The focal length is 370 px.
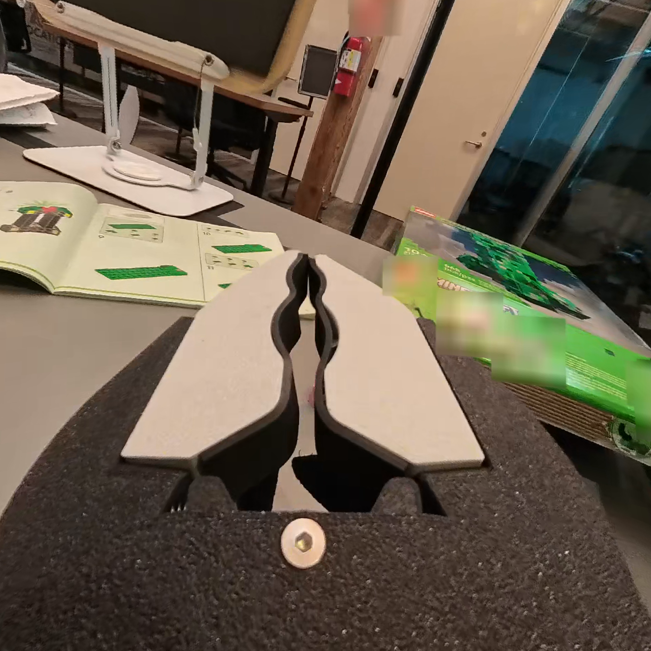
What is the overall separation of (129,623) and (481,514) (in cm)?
4.9

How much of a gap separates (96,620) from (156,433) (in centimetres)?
2.7

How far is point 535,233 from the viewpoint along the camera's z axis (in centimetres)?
317.9

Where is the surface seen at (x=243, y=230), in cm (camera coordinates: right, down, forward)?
(-10.0, -11.8, 43.8)

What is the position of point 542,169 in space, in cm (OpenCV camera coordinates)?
(195.1, -143.3, 334.4)

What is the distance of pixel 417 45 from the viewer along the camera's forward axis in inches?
118.95

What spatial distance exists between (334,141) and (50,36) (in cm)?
437.5

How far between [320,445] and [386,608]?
32mm

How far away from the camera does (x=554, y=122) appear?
10.378 ft

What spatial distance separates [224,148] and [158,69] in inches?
33.89

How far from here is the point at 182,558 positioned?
0.167ft

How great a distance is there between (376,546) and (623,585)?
33mm

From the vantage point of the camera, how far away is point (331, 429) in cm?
7.2

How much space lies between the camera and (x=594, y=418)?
250 millimetres

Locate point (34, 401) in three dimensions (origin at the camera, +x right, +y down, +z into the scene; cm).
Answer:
(-14.3, 3.6, 18.2)

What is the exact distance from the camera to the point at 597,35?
2839 millimetres

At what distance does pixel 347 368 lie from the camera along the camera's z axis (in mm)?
83

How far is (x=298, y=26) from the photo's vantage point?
354mm
